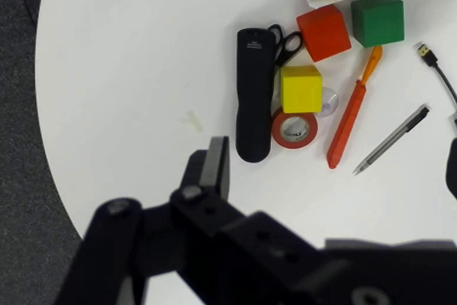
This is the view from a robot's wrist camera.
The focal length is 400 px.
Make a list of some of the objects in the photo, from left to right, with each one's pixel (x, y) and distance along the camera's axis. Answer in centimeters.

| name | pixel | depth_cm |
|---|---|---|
| black remote control | [256, 47] | 50.3 |
| black scissors | [285, 51] | 53.5 |
| red tape roll | [297, 130] | 58.6 |
| yellow cube | [301, 86] | 50.6 |
| red cube | [323, 30] | 48.0 |
| orange knife | [335, 153] | 58.6 |
| silver pen | [418, 116] | 58.7 |

